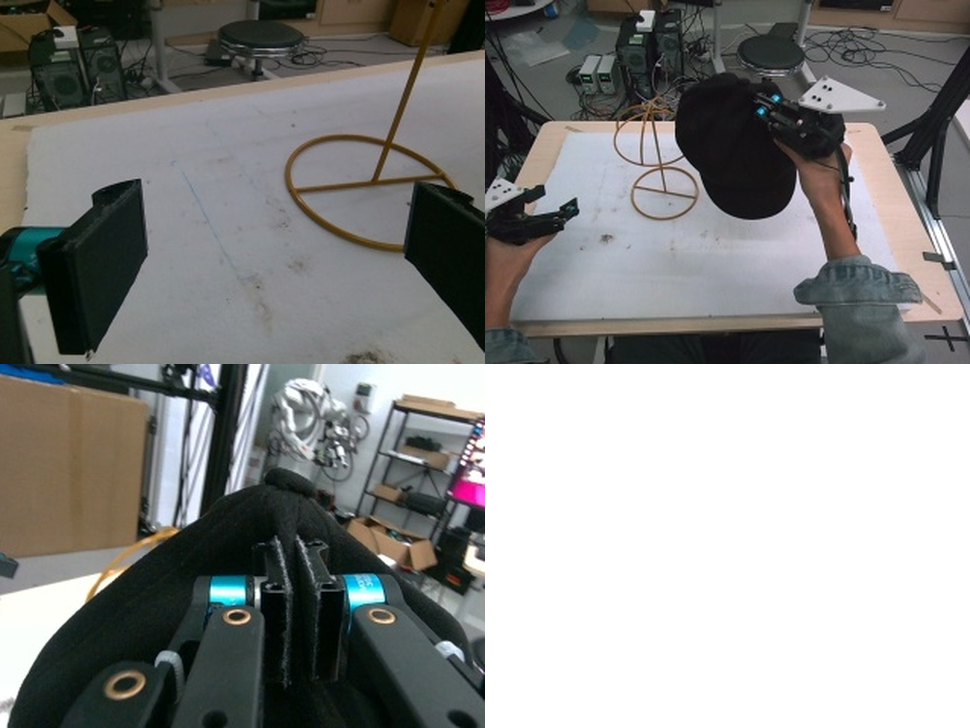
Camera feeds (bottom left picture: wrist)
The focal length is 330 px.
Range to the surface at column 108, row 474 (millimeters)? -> The depth is 1877mm.
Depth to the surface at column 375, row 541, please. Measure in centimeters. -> 262.4cm or so.
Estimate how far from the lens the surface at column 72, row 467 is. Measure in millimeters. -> Estimated at 1769mm.
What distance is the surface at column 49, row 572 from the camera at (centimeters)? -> 177.8cm, roughly.
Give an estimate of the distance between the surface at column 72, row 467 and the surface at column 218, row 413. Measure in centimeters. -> It comes to 90.5cm.
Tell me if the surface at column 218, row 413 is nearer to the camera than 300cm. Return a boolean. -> true
